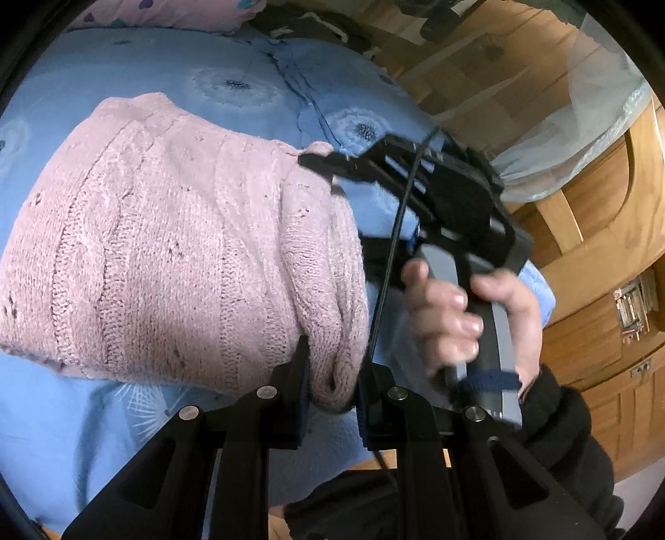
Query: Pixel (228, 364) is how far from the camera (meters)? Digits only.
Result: 0.099
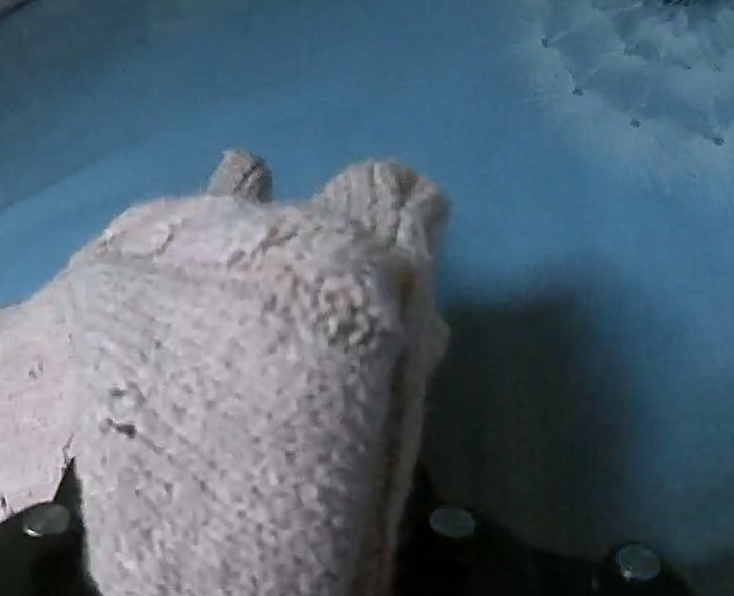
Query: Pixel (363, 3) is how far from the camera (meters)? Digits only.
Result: 0.339
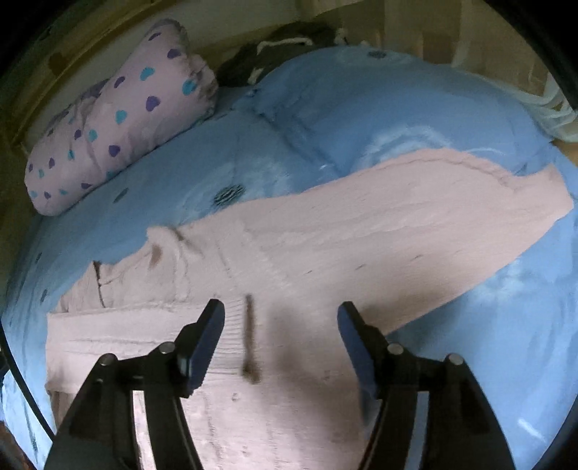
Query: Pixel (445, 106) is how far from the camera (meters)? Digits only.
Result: 0.162
